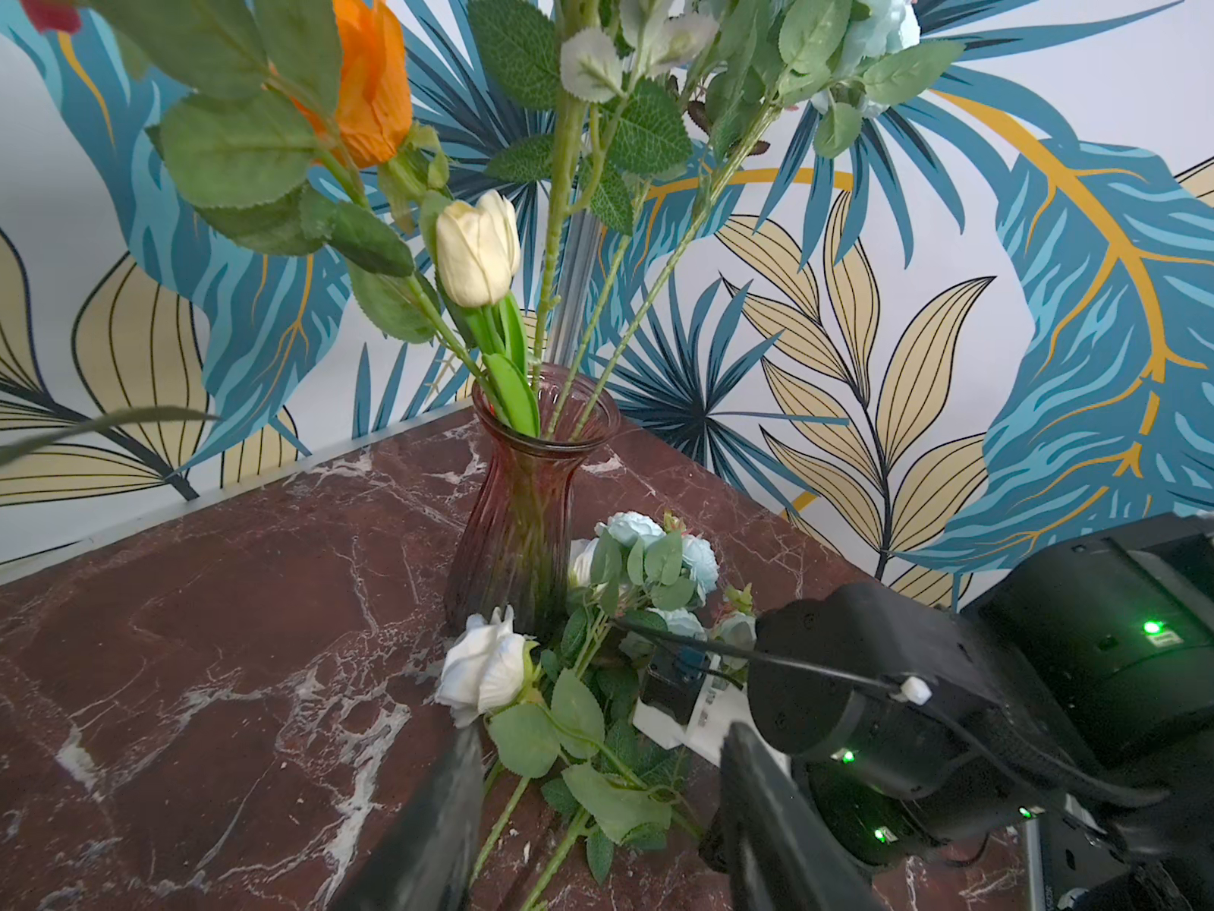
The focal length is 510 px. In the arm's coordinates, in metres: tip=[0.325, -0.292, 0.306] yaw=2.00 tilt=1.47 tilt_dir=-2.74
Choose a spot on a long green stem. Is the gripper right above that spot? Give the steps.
Long green stem: pixel (746, 143)
Spot straight below the gripper: below the image
Gap right in the image: about 0.073 m
Gap up in the image: about 0.330 m
Image right, in the arm's axes = (cos(yaw), sin(yaw)) = (cos(2.00), sin(2.00)) = (-0.416, 0.909)
Image up, in the arm's axes = (-sin(yaw), cos(yaw)) = (-0.909, -0.416)
Move = gap right * image right + gap up * image up = 0.073 * (-0.416, 0.909) + 0.330 * (-0.909, -0.416) = (-0.330, -0.071) m
New position = tip + move = (0.325, -0.292) + (-0.330, -0.071) = (-0.005, -0.363) m
Distance to move = sqrt((-0.330)^2 + (-0.071)^2) = 0.338 m
Lined up (within 0.02 m)? 0.338 >= 0.02, so no
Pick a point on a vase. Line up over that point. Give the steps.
Vase: pixel (513, 555)
Spot straight below the gripper: below the image
Gap right in the image: about -0.018 m
Gap up in the image: about 0.223 m
Image right, in the arm's axes = (cos(yaw), sin(yaw)) = (cos(2.00), sin(2.00)) = (-0.416, 0.909)
Image up, in the arm's axes = (-sin(yaw), cos(yaw)) = (-0.909, -0.416)
Move = gap right * image right + gap up * image up = -0.018 * (-0.416, 0.909) + 0.223 * (-0.909, -0.416) = (-0.195, -0.109) m
New position = tip + move = (0.325, -0.292) + (-0.195, -0.109) = (0.130, -0.401) m
Distance to move = sqrt((-0.195)^2 + (-0.109)^2) = 0.223 m
Already lined up (within 0.02 m)? 0.223 >= 0.02, so no
